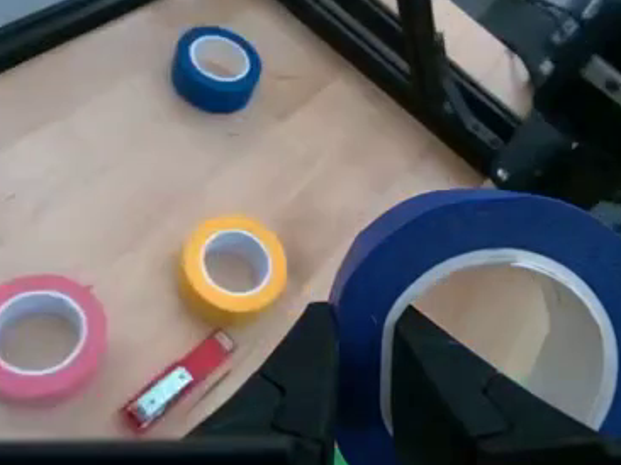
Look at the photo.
quick one: x, y, z of the yellow tape from the camera in centimeters? axes x right, y down, z forward.
(-4.9, -0.2, 32.6)
